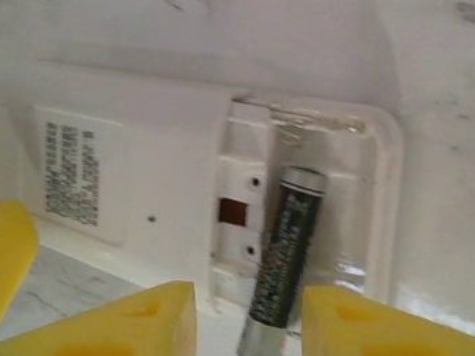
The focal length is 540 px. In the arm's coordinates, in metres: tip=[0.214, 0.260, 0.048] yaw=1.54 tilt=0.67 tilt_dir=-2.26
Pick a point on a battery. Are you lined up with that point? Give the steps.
Battery: pixel (303, 186)
Spot straight below the gripper: (309, 271)
Gap right in the image ≈ -0.003 m
Gap up in the image ≈ 0.018 m
Image right, in the arm's axes = (cos(yaw), sin(yaw)) = (cos(1.54), sin(1.54)) = (0.031, 1.000)
Image up, in the arm's axes = (-sin(yaw), cos(yaw)) = (-1.000, 0.031)
Move = gap right · image right + gap up · image up = -0.003 · (0.031, 1.000) + 0.018 · (-1.000, 0.031) = (-0.018, -0.002) m
Goal = tip + move = (0.214, 0.260) + (-0.018, -0.002) = (0.196, 0.258) m
Distance to move = √((-0.018)² + (-0.002)²) = 0.018 m
Lined up (within 0.02 m)? 0.018 < 0.02, so yes
